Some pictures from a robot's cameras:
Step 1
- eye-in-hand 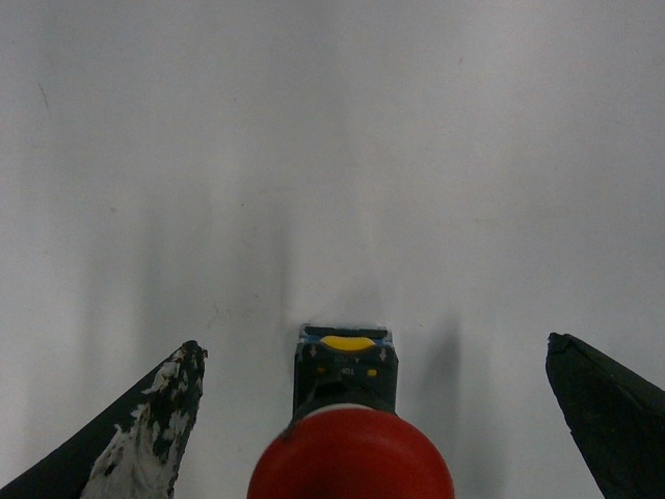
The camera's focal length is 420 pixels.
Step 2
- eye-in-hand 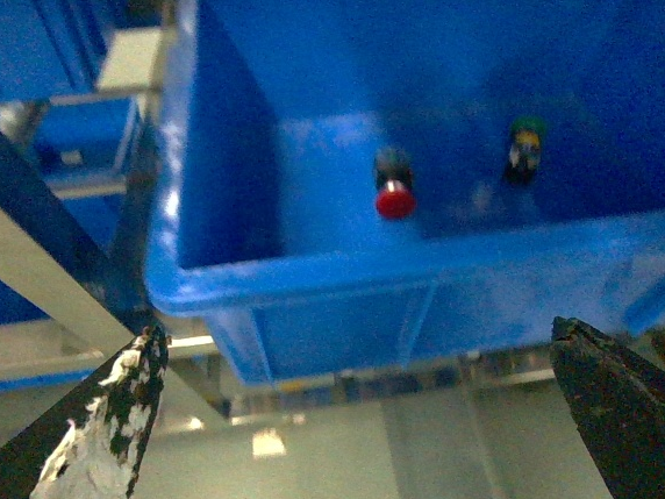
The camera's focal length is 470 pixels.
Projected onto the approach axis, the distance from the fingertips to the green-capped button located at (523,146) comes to 39 centimeters.
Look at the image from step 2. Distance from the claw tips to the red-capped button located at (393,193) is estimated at 36 centimeters.
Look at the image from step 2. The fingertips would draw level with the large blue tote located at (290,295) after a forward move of 11 centimeters.
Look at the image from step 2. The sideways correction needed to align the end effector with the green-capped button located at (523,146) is 20 centimeters right.
